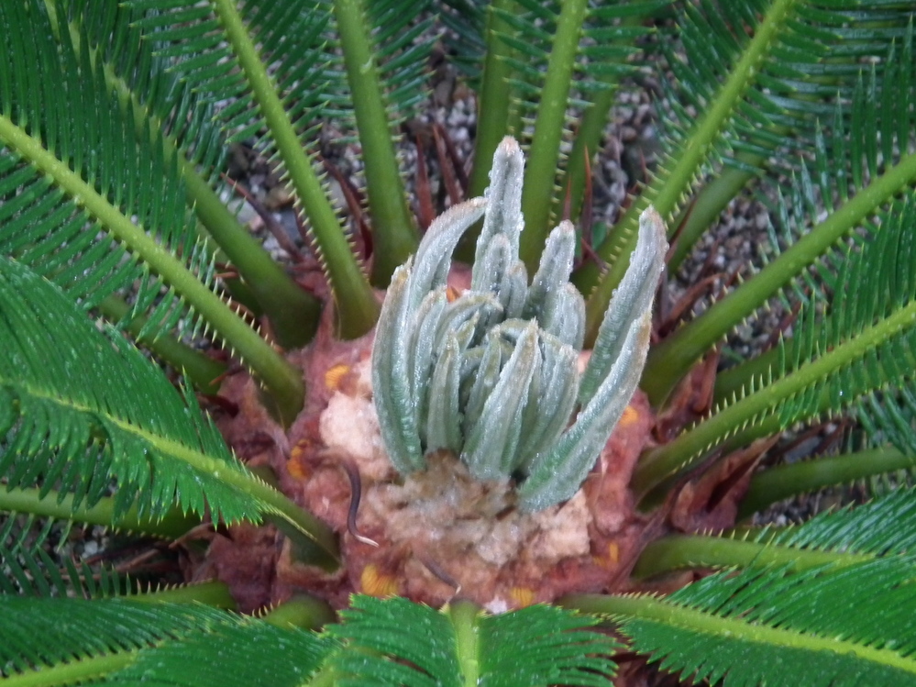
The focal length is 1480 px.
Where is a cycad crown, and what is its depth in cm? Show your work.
Position in the image: (507, 349)
Opposite edges: (477, 476), (518, 146)
Size in pixels = √((518 - 477)² + (476 - 146)²) = 333 px
True size ≈ 18.0 cm
Depth = focal length × true size / size in pixels = 1480 × 18.0 / 333 = 80.0 cm
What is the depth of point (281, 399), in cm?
92.2
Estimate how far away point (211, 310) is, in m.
0.877
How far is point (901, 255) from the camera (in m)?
0.812
